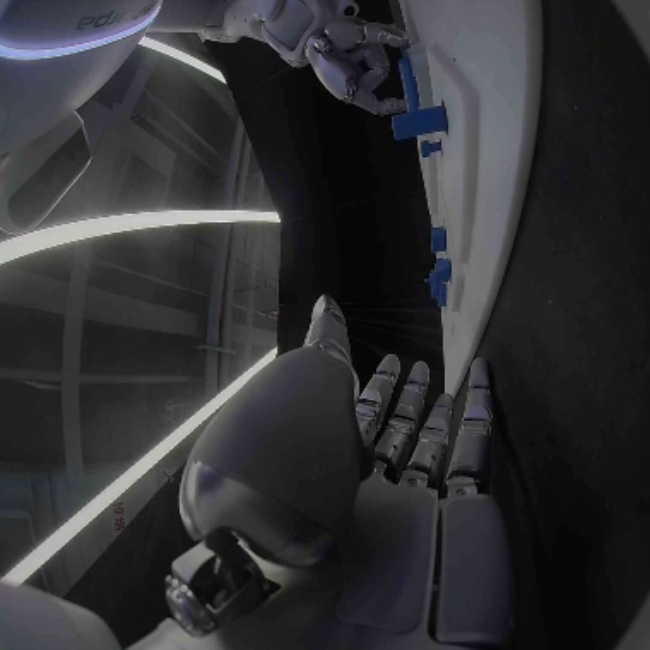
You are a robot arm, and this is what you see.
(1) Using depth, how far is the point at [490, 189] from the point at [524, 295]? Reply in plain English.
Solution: Between the point at [490, 189] and the point at [524, 295], the distance is 1.6 inches.
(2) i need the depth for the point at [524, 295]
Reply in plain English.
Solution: The point at [524, 295] has a depth from the camera of 2.8 inches.
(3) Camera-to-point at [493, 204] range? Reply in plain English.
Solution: The scene depth at the point at [493, 204] is 3.3 inches.
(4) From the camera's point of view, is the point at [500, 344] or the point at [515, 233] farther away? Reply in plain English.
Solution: In terms of distance to the camera, between the point at [515, 233] and the point at [500, 344] the larger belongs to the point at [500, 344].
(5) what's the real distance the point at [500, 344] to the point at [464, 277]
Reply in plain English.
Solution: distance from the point at [500, 344] to the point at [464, 277] is roughly 2.7 inches
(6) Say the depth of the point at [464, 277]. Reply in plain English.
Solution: From the lens, the point at [464, 277] is about 6.1 inches away.
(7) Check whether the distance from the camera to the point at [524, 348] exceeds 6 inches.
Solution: No.
